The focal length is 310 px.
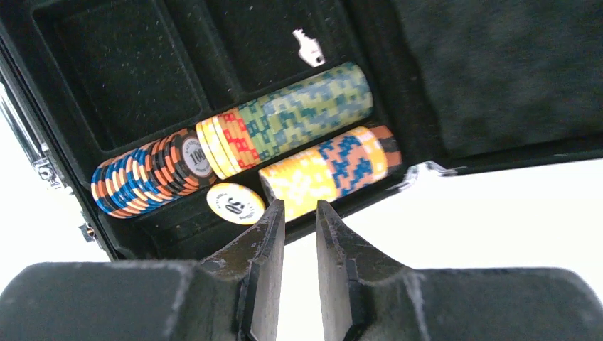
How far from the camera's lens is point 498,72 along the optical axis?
169 mm

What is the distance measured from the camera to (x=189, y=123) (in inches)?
7.84

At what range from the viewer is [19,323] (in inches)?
1.17

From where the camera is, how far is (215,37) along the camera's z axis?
20.4cm

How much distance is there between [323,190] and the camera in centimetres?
19.5

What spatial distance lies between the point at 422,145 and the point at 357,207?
0.06 meters

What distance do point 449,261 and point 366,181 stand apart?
0.13 m

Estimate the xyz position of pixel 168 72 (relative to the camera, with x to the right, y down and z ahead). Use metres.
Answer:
(-0.093, -0.068, 0.210)

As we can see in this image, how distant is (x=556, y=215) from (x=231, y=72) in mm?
305

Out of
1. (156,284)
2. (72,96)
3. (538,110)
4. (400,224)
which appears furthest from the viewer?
(400,224)

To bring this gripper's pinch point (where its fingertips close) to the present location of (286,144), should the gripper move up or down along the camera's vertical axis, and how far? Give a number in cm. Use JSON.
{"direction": "up", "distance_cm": 3.3}

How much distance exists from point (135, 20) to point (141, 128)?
71 mm

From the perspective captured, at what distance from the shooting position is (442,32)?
182 millimetres

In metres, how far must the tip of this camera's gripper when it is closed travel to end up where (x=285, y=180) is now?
0.05

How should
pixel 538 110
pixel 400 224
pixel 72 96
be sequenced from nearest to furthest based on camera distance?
pixel 538 110 < pixel 72 96 < pixel 400 224

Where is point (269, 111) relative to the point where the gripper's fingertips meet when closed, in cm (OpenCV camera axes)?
(-2.0, -5.3, 3.7)

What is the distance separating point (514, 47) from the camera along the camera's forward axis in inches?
6.27

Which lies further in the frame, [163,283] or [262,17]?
[262,17]

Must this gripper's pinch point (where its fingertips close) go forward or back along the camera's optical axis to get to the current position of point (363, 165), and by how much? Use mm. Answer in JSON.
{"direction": "forward", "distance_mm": 47}

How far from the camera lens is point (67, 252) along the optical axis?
0.22 m

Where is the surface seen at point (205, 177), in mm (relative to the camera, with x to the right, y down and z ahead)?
(-63, 4, 196)

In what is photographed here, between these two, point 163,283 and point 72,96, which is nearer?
point 163,283

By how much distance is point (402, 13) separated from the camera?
0.636 feet

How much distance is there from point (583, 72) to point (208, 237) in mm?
237

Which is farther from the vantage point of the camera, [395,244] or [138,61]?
[395,244]

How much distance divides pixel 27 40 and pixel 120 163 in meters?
0.09

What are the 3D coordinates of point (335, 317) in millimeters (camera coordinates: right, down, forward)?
(7, 34, 70)
